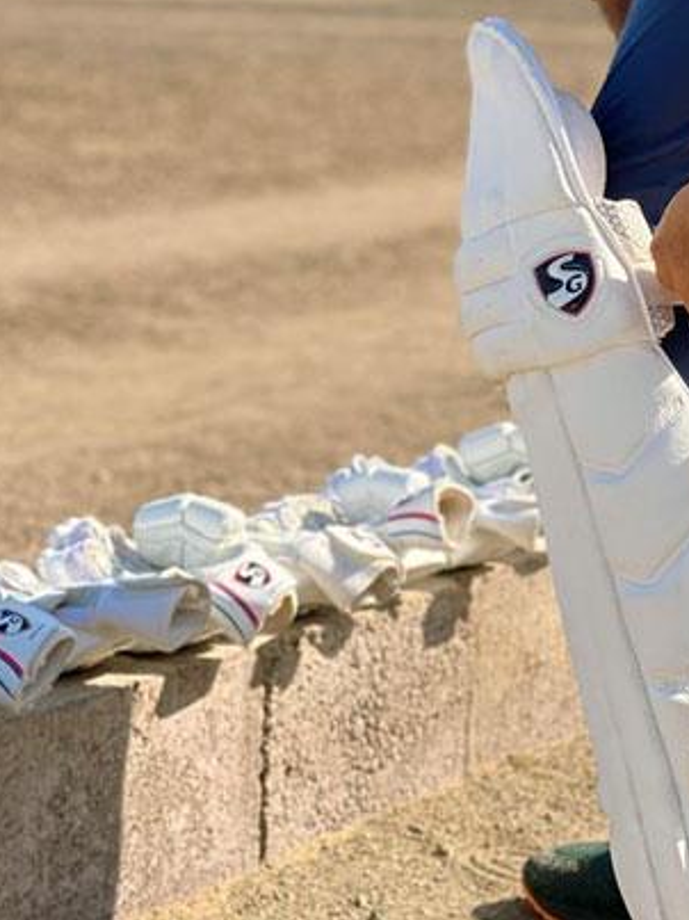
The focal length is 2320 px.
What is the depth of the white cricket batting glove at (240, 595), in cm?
299.2
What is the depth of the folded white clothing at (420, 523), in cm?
331.4
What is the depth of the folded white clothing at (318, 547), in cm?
316.8
